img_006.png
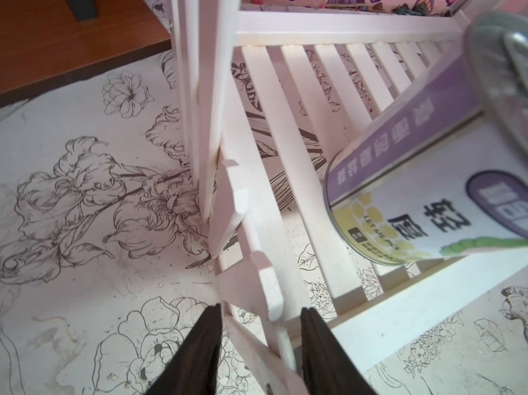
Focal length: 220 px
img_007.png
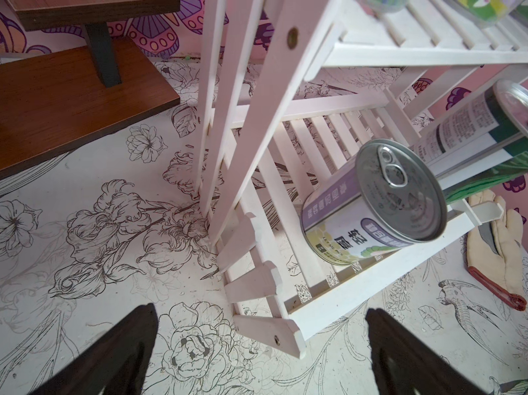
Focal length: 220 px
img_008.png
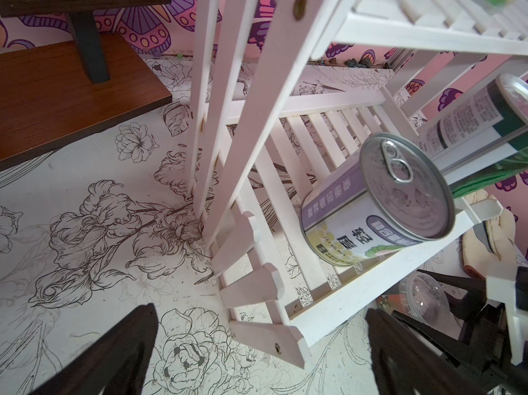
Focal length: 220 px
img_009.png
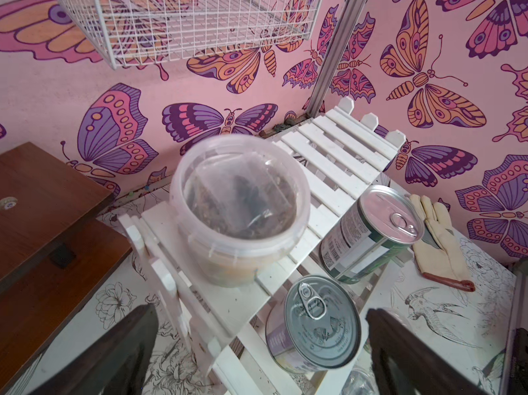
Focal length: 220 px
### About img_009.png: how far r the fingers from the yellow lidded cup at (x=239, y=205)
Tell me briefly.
About 4.7 centimetres.

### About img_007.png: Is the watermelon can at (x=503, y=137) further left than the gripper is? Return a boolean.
false

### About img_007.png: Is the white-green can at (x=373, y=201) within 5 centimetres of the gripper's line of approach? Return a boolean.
false

